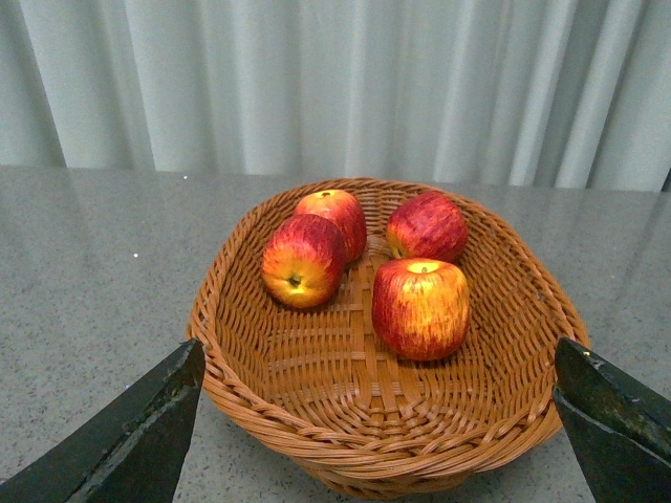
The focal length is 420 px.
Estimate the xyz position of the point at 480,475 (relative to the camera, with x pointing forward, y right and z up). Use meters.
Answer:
(0.232, 0.081, -0.122)

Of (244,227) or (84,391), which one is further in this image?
(244,227)

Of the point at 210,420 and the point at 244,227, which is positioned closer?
the point at 210,420

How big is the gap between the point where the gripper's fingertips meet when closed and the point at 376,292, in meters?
0.185

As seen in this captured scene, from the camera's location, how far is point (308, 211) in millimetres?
369

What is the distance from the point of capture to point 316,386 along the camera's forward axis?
0.272 m

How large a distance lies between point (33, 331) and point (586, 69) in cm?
73.4

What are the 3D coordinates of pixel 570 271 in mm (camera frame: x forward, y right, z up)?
(430, 244, -15)

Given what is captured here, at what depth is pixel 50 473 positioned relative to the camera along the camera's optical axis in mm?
61

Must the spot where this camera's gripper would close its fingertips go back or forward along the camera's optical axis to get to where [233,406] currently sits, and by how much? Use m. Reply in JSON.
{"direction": "forward", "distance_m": 0.086}

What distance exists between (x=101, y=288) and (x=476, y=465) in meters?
0.357

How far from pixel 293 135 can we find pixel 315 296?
41.2 cm

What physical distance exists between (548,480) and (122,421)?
242 millimetres

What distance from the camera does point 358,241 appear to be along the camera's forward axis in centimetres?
38.3

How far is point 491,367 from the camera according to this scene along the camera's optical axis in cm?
28.6

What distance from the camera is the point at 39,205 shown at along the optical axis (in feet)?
1.808

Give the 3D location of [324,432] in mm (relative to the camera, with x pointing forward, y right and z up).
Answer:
(177, -5, -74)

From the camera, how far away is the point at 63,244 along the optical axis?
45.9cm

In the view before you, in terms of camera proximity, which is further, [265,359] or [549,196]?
[549,196]

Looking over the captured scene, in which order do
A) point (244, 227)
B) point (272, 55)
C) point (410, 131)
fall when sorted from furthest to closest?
1. point (410, 131)
2. point (272, 55)
3. point (244, 227)

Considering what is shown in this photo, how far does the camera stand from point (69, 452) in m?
0.064

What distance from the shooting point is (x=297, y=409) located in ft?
0.834

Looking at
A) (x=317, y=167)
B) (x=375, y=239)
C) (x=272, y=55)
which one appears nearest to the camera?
(x=375, y=239)

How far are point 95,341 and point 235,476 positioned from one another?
6.77 inches

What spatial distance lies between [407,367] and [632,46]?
593 mm

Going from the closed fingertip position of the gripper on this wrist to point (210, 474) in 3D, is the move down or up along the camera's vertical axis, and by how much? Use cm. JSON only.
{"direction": "down", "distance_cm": 9.9}

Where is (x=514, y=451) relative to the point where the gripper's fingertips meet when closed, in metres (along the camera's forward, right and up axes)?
(0.069, 0.065, -0.058)
